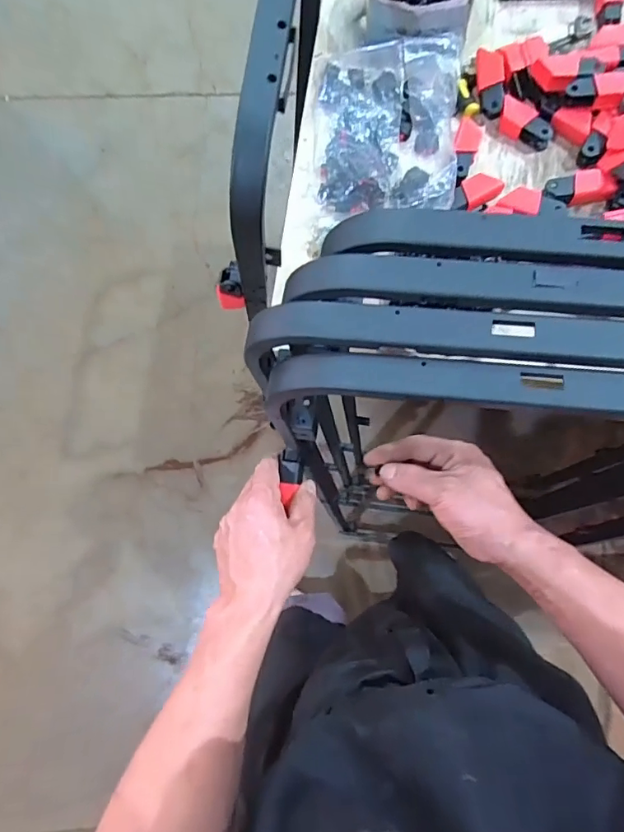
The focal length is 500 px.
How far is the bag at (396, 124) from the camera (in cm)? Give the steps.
Edge pixels: (387, 41), (386, 207)
Physical size: about 22.6 cm
Size in pixels = sqrt((387 - 386)^2 + (207 - 41)^2) = 166 px
Depth = focal length * physical size / size in pixels = 500 * 22.6 / 166 = 68.1 cm
